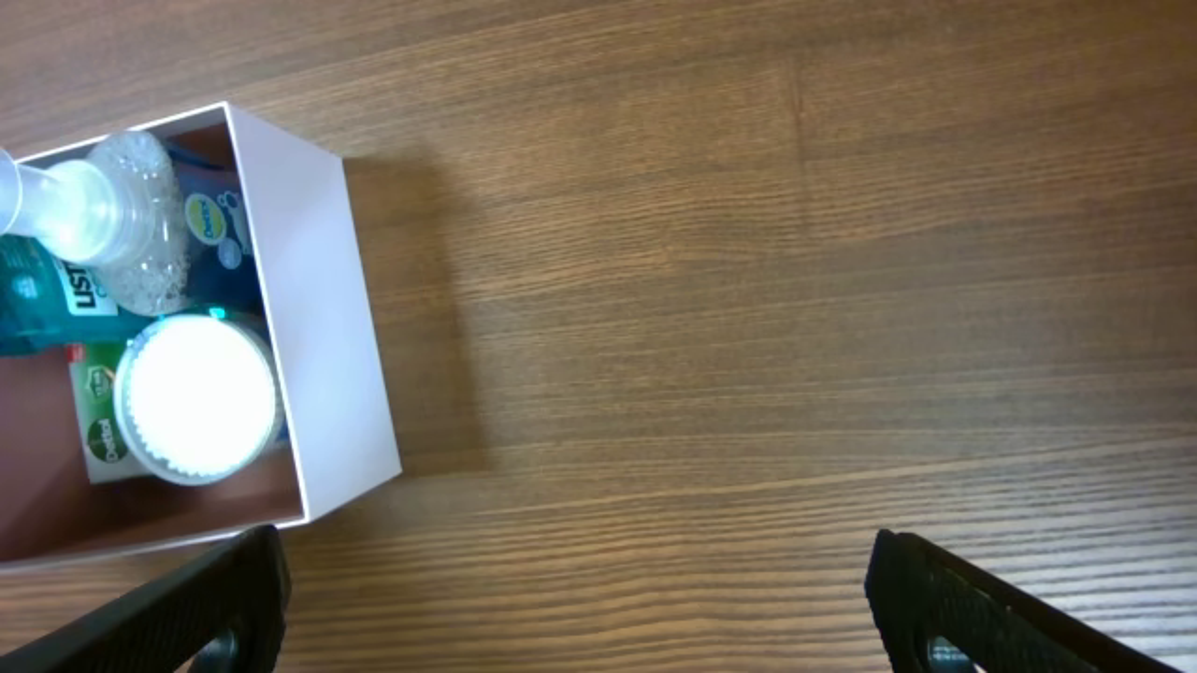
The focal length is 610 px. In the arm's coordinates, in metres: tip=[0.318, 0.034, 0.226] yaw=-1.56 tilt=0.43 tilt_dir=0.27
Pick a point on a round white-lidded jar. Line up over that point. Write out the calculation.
Round white-lidded jar: pixel (197, 399)
Spot straight below the gripper: (644, 393)
Gap right in the image ≈ -0.208 m
Gap up in the image ≈ 0.000 m
Image right, in the arm's axes = (cos(yaw), sin(yaw)) = (cos(-1.56), sin(-1.56)) = (0.011, -1.000)
Image up, in the arm's axes = (-sin(yaw), cos(yaw)) = (1.000, 0.011)
Move = gap right · image right + gap up · image up = -0.208 · (0.011, -1.000) + 0.000 · (1.000, 0.011) = (-0.002, 0.208) m
Goal = tip + move = (0.318, 0.034) + (-0.002, 0.208) = (0.316, 0.242) m
Distance to move = √((-0.002)² + 0.208²) = 0.208 m
Lined up already (within 0.02 m)? 0.208 ≥ 0.02, so no
